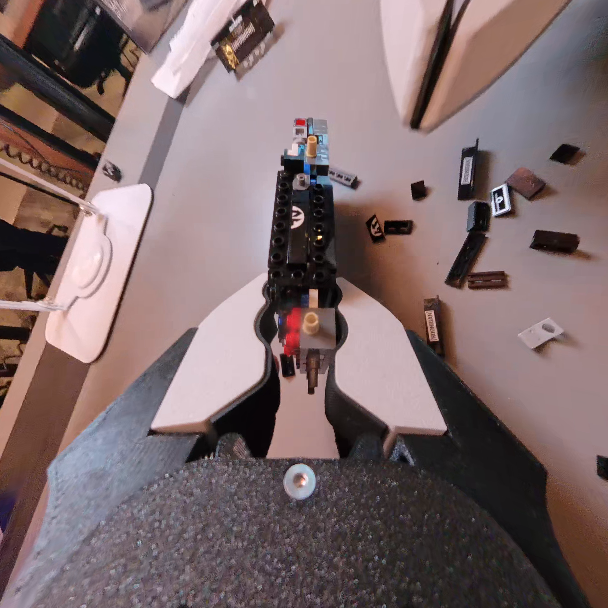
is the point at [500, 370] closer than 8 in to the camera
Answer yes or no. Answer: Yes.
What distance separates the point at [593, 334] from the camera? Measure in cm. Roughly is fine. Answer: 11 cm.
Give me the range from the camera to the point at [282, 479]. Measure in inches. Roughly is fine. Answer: 2 in.
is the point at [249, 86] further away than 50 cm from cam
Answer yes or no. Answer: No.
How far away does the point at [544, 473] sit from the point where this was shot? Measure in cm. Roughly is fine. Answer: 11 cm.
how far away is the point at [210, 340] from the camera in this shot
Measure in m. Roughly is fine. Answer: 0.09 m.
